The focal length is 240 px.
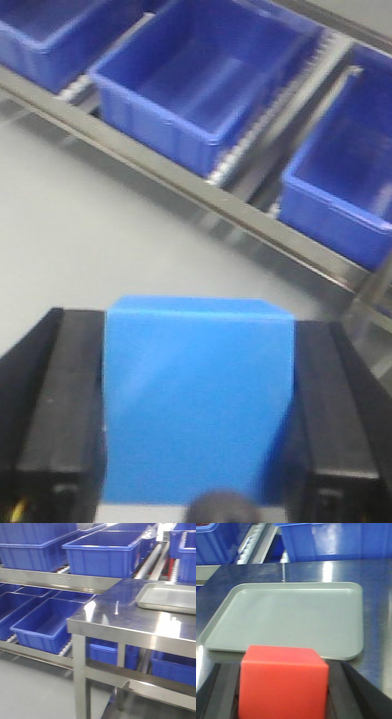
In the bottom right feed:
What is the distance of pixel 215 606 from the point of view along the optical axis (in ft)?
2.143

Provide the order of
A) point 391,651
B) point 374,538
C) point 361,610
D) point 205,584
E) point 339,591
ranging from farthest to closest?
point 205,584, point 374,538, point 339,591, point 361,610, point 391,651

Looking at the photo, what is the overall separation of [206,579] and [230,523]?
0.225 metres

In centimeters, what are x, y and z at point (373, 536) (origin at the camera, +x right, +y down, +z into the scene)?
(21.4, -22.7, 66.0)

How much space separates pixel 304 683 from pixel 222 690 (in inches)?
1.24

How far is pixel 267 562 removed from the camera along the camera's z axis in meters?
0.836

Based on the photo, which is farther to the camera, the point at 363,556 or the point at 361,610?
the point at 363,556

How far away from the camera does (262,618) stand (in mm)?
570

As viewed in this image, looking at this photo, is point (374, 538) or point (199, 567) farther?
point (199, 567)

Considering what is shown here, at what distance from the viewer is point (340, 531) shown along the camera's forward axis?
2.159 ft

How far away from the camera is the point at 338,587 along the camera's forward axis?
1.959 ft

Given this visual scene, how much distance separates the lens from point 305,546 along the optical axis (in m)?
0.709

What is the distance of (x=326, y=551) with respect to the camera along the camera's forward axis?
70.9cm

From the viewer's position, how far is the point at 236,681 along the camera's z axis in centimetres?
9.5

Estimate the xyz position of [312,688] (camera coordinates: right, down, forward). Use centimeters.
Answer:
(0.7, 2.5, 9.0)

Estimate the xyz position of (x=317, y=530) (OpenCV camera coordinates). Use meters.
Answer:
(0.065, -0.250, 0.664)

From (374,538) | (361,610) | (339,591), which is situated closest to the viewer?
(361,610)

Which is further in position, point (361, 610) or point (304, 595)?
point (304, 595)

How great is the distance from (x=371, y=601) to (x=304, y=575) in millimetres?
222

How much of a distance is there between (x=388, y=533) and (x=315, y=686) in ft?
2.149

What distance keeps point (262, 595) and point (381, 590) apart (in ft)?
0.966

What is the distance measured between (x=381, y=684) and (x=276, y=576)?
440mm

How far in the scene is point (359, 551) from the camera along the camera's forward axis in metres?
0.694
